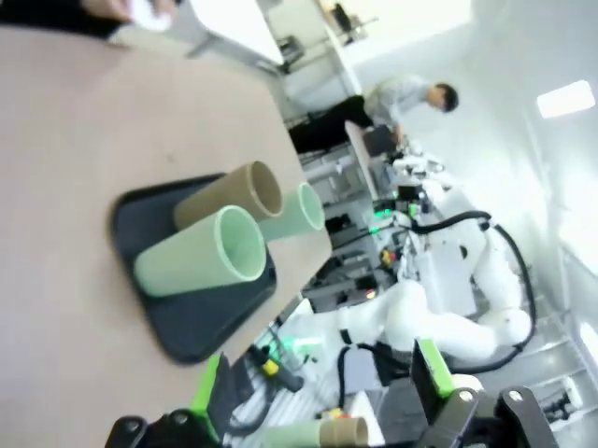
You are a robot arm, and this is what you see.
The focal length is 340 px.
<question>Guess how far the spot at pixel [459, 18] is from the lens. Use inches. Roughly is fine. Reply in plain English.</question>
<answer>Seen from the camera, the spot at pixel [459, 18] lies at a depth of 116 in.</answer>
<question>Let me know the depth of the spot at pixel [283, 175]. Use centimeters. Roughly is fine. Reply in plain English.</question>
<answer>In this image, the depth of the spot at pixel [283, 175] is roughly 93 cm.</answer>
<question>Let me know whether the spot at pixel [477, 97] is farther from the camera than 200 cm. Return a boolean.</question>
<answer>true</answer>
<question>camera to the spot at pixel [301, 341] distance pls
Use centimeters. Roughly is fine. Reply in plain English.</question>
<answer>The estimated depth of the spot at pixel [301, 341] from the camera is 95 cm.</answer>
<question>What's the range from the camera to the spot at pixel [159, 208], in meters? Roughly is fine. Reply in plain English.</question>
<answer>The spot at pixel [159, 208] is at a depth of 0.49 m.</answer>
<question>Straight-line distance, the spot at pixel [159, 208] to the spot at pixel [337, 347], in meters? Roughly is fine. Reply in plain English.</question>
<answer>The spot at pixel [159, 208] and the spot at pixel [337, 347] are 0.67 m apart.</answer>
